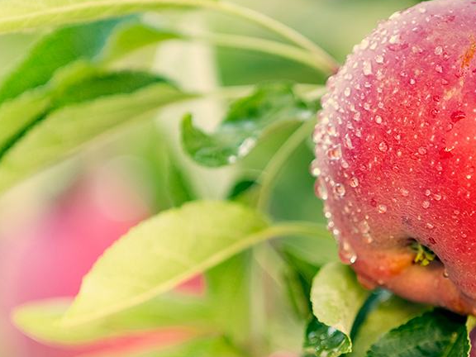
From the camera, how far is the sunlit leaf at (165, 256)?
405 millimeters
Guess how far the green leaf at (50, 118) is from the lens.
417 millimeters
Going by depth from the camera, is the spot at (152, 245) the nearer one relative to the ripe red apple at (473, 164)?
nope
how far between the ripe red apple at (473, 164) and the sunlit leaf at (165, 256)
93 millimeters
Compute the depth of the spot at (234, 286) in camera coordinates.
497 millimeters
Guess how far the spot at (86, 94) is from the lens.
436 millimeters
